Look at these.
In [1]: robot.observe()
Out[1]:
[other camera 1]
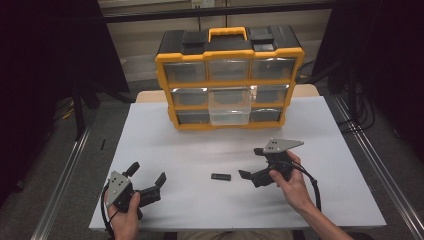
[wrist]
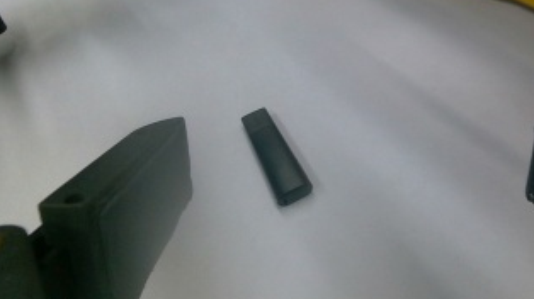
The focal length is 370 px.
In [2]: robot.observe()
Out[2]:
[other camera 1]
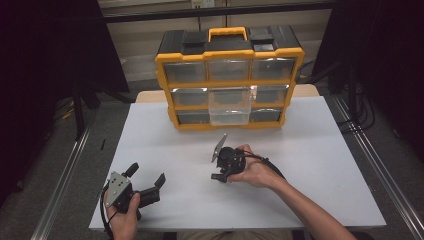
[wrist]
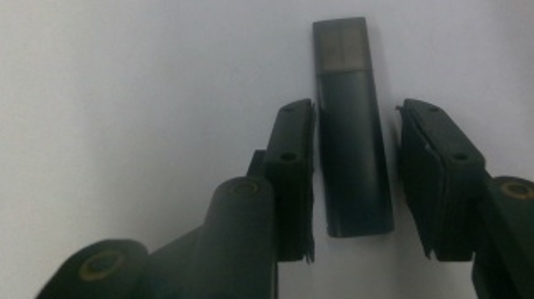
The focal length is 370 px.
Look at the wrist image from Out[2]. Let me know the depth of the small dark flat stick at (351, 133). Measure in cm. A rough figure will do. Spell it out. Nine centimetres.
